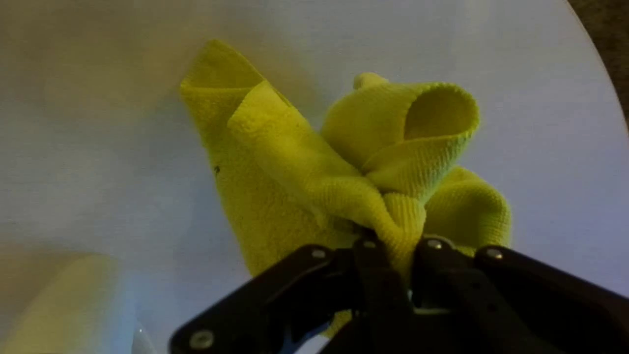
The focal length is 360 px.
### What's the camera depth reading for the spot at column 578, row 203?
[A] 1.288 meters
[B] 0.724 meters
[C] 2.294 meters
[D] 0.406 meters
[D] 0.406 meters

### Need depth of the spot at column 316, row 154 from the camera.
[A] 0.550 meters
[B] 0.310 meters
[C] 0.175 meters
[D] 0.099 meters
[C] 0.175 meters

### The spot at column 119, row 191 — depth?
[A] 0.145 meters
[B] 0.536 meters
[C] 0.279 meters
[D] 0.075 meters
[C] 0.279 meters

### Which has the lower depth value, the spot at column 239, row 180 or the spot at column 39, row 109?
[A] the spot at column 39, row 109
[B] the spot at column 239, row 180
[B] the spot at column 239, row 180

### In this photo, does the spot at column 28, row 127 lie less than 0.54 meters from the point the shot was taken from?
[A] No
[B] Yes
[B] Yes

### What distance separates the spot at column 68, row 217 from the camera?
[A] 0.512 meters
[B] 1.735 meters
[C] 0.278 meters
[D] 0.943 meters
[C] 0.278 meters

